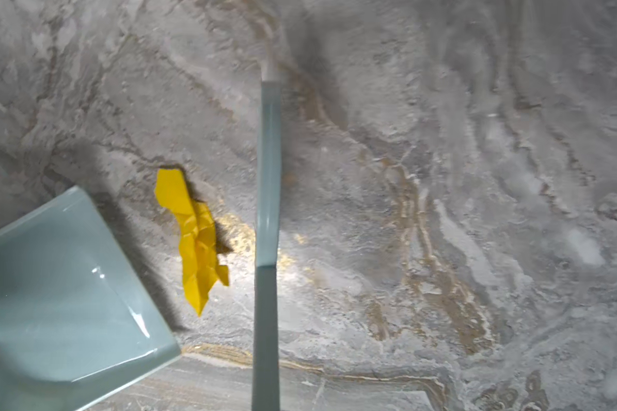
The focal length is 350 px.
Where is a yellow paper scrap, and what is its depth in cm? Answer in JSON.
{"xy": [204, 271], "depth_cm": 23.8}
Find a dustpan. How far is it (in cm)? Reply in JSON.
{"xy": [38, 321], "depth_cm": 23.7}
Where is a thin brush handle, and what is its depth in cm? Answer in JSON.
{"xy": [266, 398], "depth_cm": 9.2}
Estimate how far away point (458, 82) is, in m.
0.194
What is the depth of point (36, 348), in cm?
24.3
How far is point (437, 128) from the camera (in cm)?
20.2
